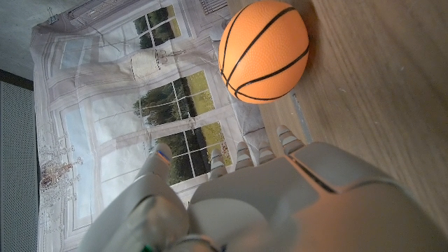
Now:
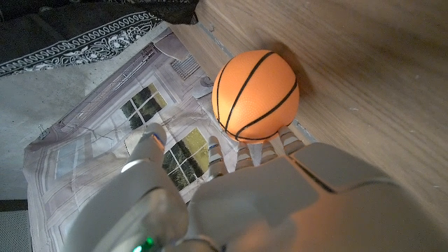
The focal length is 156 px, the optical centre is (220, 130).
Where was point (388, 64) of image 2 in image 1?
[386, 47]
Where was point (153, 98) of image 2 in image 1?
[169, 23]
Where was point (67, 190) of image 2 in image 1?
[70, 83]
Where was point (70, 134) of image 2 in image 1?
[79, 30]
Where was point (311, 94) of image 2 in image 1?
[314, 65]
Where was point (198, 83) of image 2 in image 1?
[219, 24]
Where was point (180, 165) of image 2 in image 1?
[178, 100]
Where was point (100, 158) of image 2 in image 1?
[105, 65]
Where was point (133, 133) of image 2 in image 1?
[141, 52]
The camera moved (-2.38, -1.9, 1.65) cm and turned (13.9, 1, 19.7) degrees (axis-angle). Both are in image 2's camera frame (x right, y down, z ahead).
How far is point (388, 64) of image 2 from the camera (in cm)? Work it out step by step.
Same point in image 1: (386, 47)
Lens distortion: small, but non-square pixels can throw off triangulation
Estimated depth: about 11.3 cm
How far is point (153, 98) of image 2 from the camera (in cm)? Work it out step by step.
Same point in image 1: (169, 23)
Lens distortion: small, but non-square pixels can throw off triangulation
Estimated depth: about 71.9 cm
